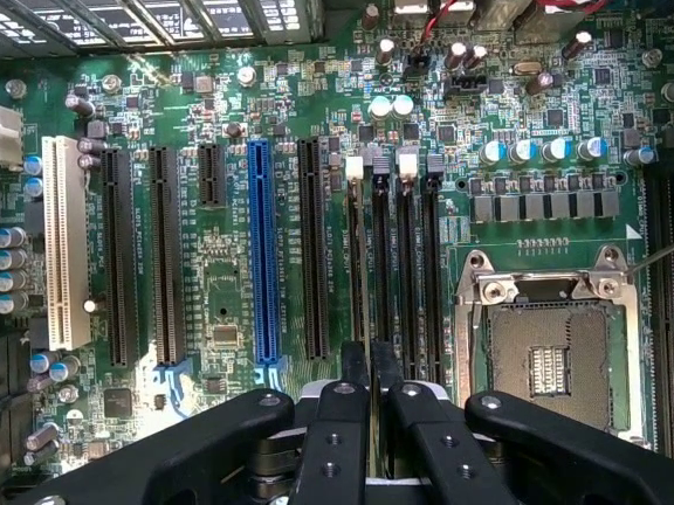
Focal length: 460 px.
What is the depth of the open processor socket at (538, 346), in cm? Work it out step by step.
Real span ≈ 7.7 cm
Endpoints: (455, 349), (638, 343)
Apparent span = √((638 - 455)² + (349 - 343)²) = 183 px
Distance = focal length · real span / apparent span = 460 · 7.7 / 183 = 19.4 cm
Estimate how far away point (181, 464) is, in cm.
8.1
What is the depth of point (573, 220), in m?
0.192
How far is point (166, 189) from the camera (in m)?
0.190
